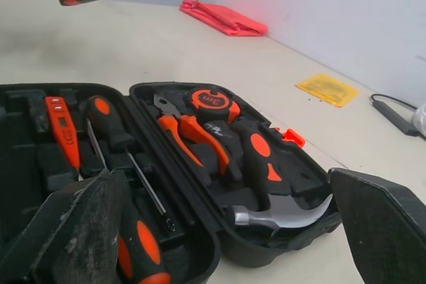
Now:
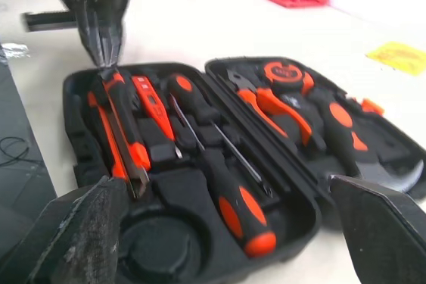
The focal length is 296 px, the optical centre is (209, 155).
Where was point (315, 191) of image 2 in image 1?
[219, 224]
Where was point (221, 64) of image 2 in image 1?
[148, 88]
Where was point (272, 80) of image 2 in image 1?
[197, 107]
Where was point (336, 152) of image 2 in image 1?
[252, 183]
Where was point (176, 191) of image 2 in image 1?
hidden
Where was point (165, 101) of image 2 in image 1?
[79, 125]
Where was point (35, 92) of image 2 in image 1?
out of view
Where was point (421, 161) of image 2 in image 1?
[330, 193]
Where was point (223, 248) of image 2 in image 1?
out of view
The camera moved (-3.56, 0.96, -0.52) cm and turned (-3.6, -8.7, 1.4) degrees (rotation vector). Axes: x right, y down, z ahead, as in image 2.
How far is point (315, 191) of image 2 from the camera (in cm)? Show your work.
Match in image 1: (219, 224)
Lens distortion: small
Corrected for the turn = (219, 224) rotated by (3.6, 8.7, -1.4) degrees = (266, 205)
Disparity in x = 266 - 315 = -49 px
Pixels from centre = 266 - 209 = 57 px
Depth = (focal length · move right - pixels from centre · move ahead) / disparity = (296 · (-3.56) - 57 · (-0.52)) / (-49) = (-1053.76 - (-29.64)) / (-49) = -1024.12 / (-49) = 20.9 cm
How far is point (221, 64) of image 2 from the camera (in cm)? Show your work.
Match in image 1: (148, 88)
Lens distortion: small
Corrected for the turn = (148, 88) rotated by (3.6, 8.7, -1.4) degrees = (191, 71)
Disparity in x = 191 - 221 = -30 px
Pixels from centre = 191 - 209 = -18 px
Depth = (focal length · move right - pixels from centre · move ahead) / disparity = (296 · (-3.56) - (-18) · (-0.52)) / (-30) = (-1053.76 - 9.36) / (-30) = -1063.12 / (-30) = 35.4 cm
